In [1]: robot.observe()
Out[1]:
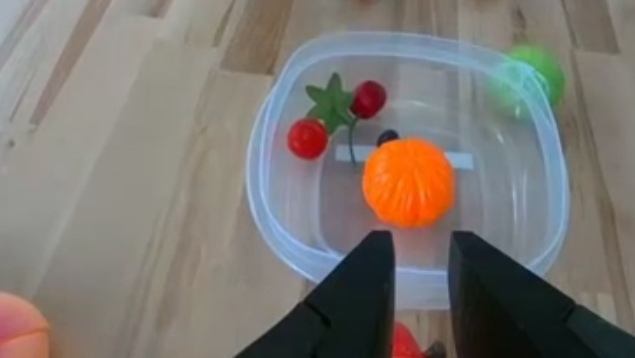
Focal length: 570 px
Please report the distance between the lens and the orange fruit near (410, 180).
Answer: 308 mm.
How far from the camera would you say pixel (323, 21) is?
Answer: 429 mm.
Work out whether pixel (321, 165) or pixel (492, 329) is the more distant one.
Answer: Pixel (321, 165).
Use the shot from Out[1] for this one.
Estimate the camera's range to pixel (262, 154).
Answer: 351 mm.
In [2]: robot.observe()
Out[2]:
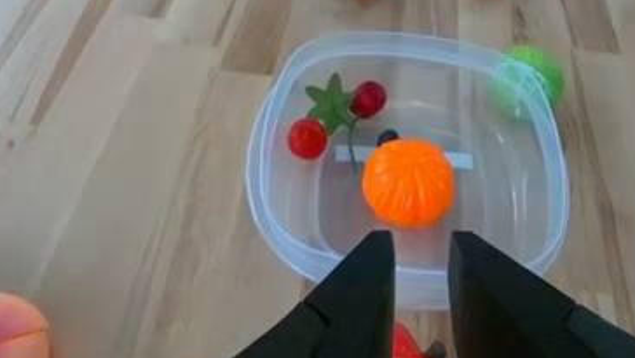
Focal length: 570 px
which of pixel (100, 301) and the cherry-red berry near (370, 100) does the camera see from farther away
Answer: The cherry-red berry near (370, 100).
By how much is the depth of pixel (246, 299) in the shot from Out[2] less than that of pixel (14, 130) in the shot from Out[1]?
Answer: 61 mm.
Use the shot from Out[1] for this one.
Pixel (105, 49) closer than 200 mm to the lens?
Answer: No.
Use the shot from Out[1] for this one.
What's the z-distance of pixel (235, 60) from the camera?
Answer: 403 mm.
